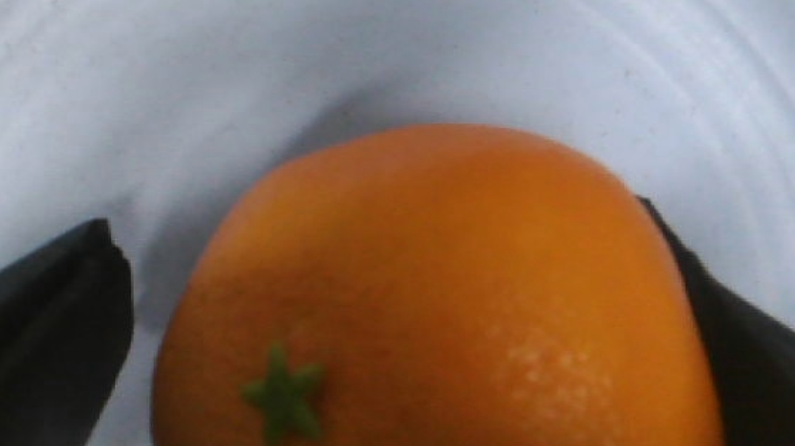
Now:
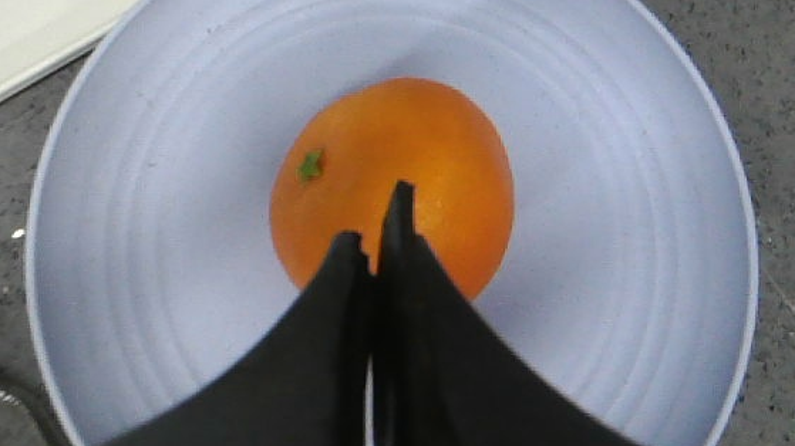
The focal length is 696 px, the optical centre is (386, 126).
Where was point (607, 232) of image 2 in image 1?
hidden
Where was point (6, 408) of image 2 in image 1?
out of view
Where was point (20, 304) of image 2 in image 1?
out of view
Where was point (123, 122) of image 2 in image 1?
out of view
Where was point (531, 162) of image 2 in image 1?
hidden
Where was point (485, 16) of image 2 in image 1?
out of view
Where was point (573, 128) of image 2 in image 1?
[681, 132]
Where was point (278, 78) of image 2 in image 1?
[163, 53]
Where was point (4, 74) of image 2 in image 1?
out of view
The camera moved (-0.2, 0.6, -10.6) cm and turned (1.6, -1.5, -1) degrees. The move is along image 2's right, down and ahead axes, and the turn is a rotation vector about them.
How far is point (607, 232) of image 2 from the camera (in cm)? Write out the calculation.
In image 1: hidden, so can't triangulate
Depth ≈ 24.3 cm
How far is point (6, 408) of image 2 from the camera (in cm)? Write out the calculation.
In image 1: out of view, so can't triangulate
Depth ≈ 22.7 cm
